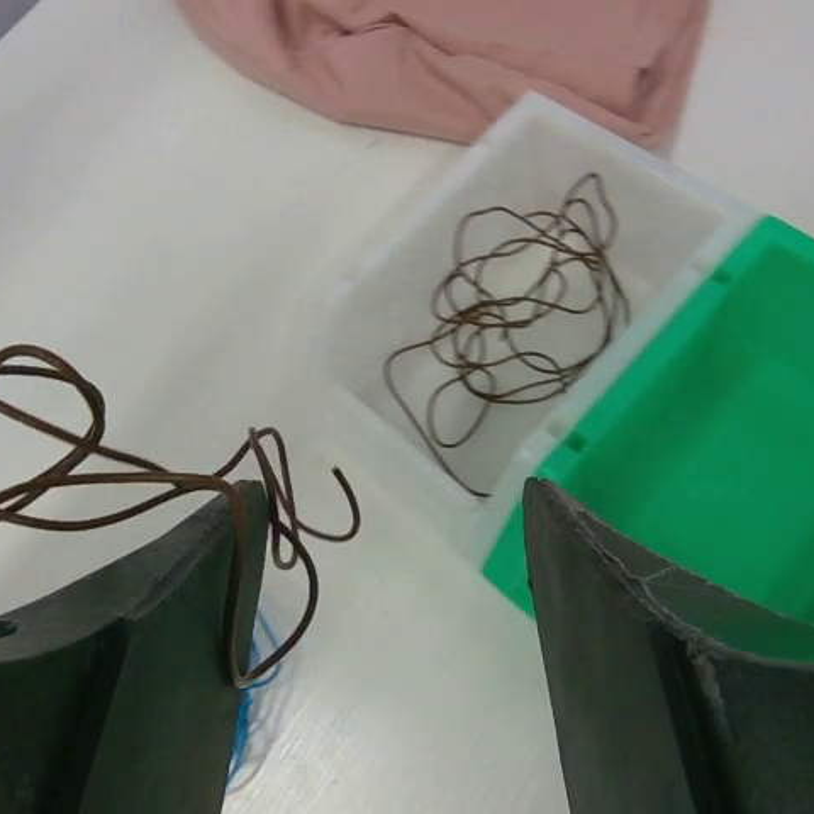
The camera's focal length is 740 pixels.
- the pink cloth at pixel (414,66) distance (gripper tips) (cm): 35.4
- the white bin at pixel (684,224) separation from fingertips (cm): 22.3
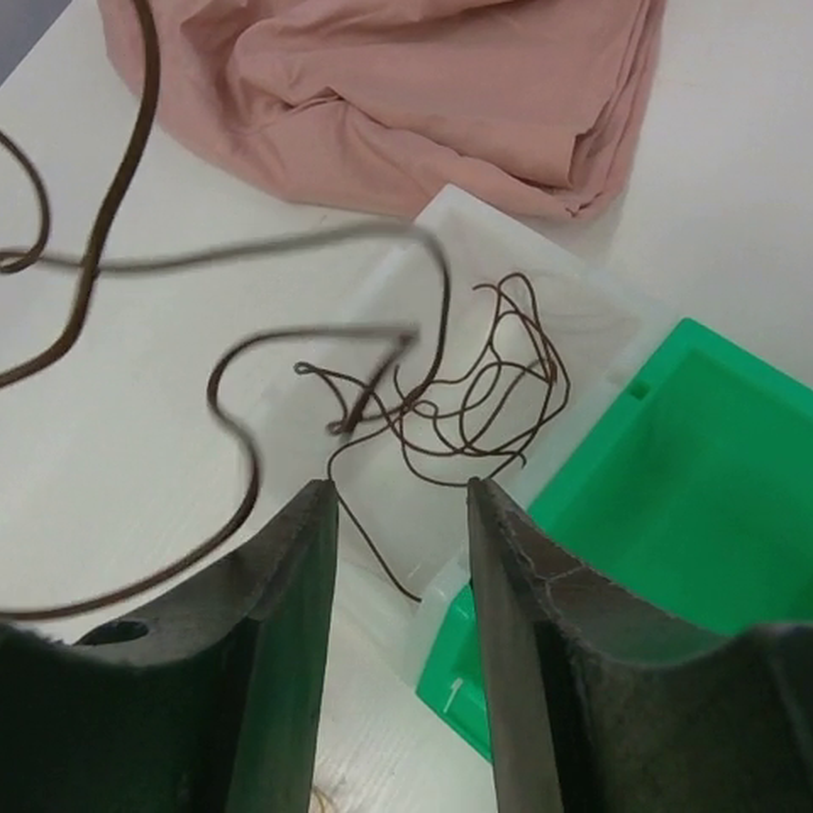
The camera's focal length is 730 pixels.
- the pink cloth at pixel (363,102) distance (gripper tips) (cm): 33.2
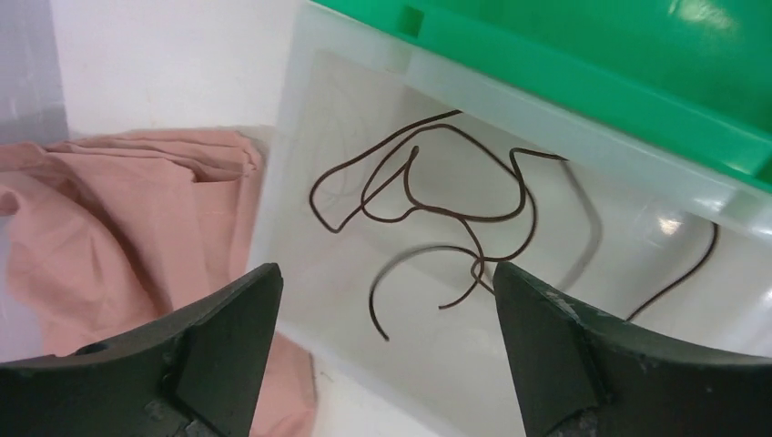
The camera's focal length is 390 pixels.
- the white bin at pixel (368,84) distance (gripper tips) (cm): 6.8
